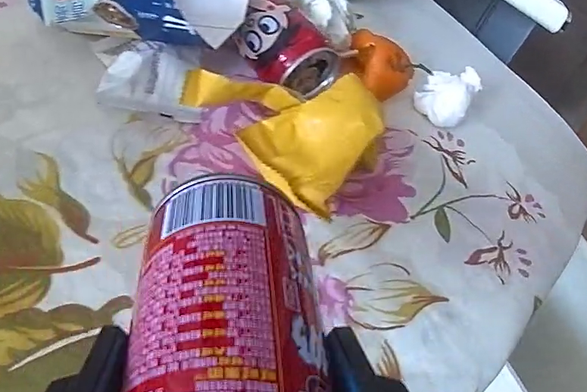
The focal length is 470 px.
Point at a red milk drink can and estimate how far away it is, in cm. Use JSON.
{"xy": [226, 343], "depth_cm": 9.4}
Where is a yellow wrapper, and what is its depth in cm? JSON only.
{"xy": [317, 139], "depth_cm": 25.0}
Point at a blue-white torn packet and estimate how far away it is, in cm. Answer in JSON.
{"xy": [124, 2], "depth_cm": 23.3}
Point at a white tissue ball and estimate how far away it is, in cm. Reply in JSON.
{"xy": [446, 93], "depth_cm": 31.6}
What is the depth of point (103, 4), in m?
0.24
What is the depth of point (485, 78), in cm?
40.7
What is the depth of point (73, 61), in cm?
28.5
